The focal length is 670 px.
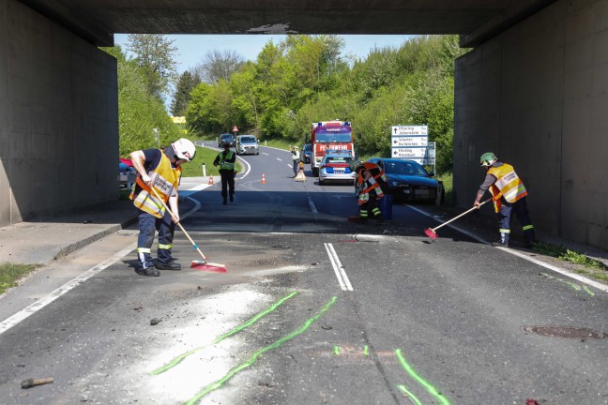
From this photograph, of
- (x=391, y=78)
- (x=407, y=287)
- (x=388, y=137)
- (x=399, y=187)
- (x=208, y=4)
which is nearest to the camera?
(x=407, y=287)

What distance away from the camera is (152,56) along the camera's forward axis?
232 feet

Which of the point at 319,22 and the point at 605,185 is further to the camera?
the point at 319,22

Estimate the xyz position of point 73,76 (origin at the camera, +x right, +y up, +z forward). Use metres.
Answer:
(-6.19, 3.39, 18.00)

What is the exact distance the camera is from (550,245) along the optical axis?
468 inches

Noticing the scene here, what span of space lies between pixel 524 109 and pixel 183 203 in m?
11.2

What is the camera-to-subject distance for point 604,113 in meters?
10.9

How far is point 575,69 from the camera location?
39.7 ft

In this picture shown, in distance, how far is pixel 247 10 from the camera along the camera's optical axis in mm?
15938

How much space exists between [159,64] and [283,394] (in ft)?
229

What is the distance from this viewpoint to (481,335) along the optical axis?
19.8ft

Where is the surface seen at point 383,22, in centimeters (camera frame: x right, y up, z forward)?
(207, 472, 1748)

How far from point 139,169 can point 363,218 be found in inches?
319

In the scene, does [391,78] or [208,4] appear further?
[391,78]

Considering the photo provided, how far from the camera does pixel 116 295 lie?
7.64 meters

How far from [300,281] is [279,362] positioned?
11.0 feet

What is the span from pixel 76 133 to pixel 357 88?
2379 inches

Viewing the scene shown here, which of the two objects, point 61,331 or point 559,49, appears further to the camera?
point 559,49

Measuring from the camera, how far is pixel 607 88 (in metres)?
10.8

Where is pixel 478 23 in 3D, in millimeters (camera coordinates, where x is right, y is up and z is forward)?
(4623, 4722, 17688)

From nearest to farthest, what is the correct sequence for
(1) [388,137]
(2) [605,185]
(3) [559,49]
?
(2) [605,185], (3) [559,49], (1) [388,137]

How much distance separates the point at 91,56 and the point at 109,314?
47.6 feet

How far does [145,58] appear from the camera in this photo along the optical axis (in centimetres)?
7050
